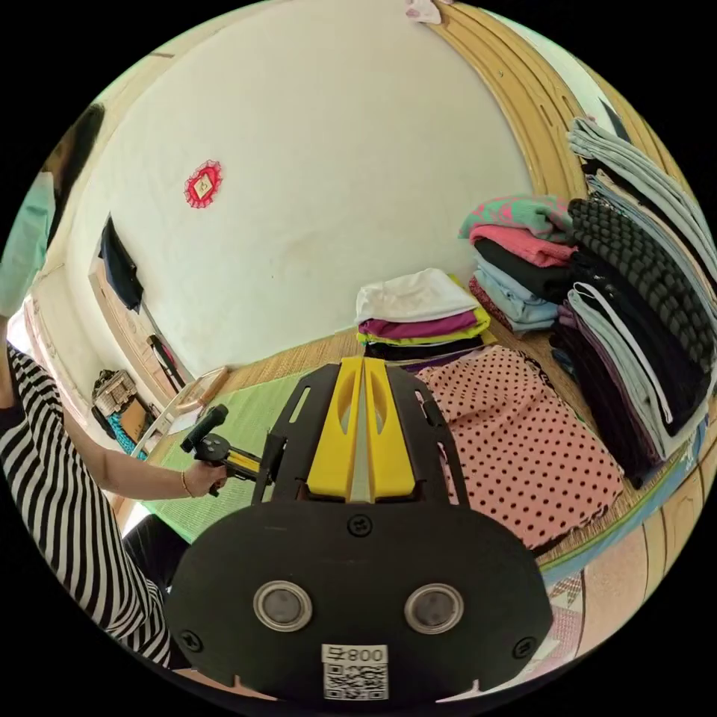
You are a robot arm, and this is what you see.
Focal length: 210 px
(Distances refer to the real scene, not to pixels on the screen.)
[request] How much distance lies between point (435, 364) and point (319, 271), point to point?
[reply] 70.6 centimetres
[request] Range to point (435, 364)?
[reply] 48.1 centimetres
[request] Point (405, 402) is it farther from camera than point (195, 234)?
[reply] no
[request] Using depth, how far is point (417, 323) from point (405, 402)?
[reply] 40.1 centimetres
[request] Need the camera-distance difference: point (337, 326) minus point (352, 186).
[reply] 36.5 centimetres
